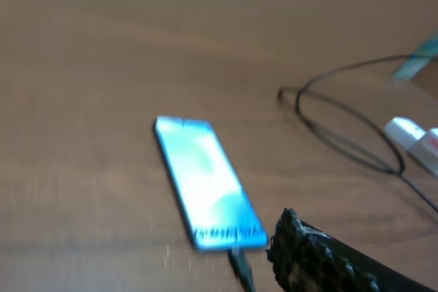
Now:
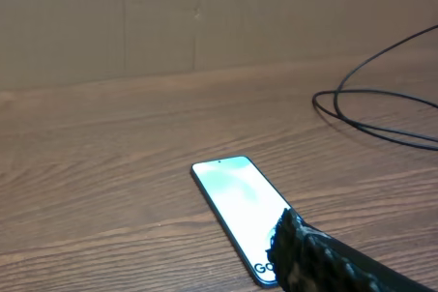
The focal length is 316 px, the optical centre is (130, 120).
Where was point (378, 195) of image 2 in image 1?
[313, 192]
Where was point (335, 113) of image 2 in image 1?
[295, 110]
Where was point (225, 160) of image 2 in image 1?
[188, 126]
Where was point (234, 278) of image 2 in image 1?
[172, 237]
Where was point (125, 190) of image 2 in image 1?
[82, 129]
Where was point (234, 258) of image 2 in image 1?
[176, 219]
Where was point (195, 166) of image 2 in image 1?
[159, 121]
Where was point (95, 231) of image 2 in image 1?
[42, 162]
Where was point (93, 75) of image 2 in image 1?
[71, 3]
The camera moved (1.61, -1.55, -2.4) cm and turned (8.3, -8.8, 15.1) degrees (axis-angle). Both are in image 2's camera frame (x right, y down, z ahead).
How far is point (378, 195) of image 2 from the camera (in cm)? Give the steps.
Same point in image 1: (313, 192)
Lens distortion: small
Without the rotation = (313, 192) rotated by (-8.3, 8.8, -15.1) degrees = (414, 187)
Disparity in x = 414 - 378 = 36 px
Pixels from centre = 414 - 130 = 284 px
Depth = (focal length * move right - pixels from centre * move ahead) / disparity = (316 * 1.61 - 284 * (-2.4)) / 36 = (508.76 - (-681.6)) / 36 = 1190.36 / 36 = 33.1 cm
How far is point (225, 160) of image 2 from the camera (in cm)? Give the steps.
Same point in image 1: (188, 126)
Lens distortion: small
Without the rotation = (188, 126) rotated by (-8.3, 8.8, -15.1) degrees = (246, 150)
Disparity in x = 246 - 225 = 21 px
Pixels from centre = 246 - 130 = 116 px
Depth = (focal length * move right - pixels from centre * move ahead) / disparity = (316 * 1.61 - 116 * (-2.4)) / 21 = (508.76 - (-278.4)) / 21 = 787.16 / 21 = 37.5 cm
